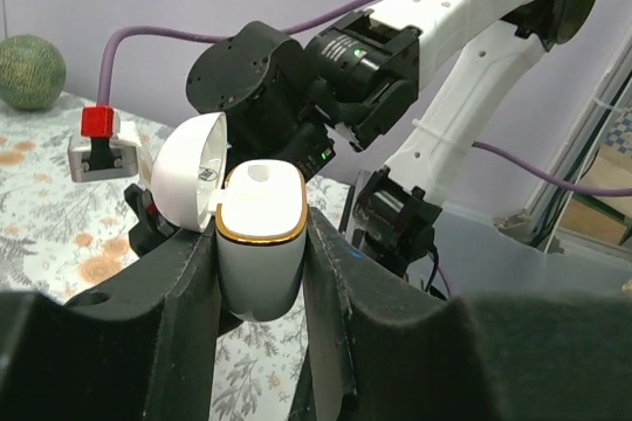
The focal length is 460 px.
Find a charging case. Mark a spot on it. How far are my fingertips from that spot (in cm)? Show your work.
Where the fingertips would meet: at (262, 215), depth ≈ 14.9 cm
Charging case: at (256, 207), depth ≈ 11.5 cm
Ahead = object depth - fingertip depth = 11.5 - 14.9 = -3.4 cm
Right of the fingertips ≈ -0.1 cm
Down from the fingertips ≈ -0.6 cm
Straight-line distance = sqrt(ahead^2 + right^2 + down^2) = sqrt((-3.4)^2 + (-0.1)^2 + (-0.6)^2) = 3.5 cm
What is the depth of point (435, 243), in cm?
69.0
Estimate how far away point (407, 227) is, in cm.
47.9
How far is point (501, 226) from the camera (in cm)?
76.7
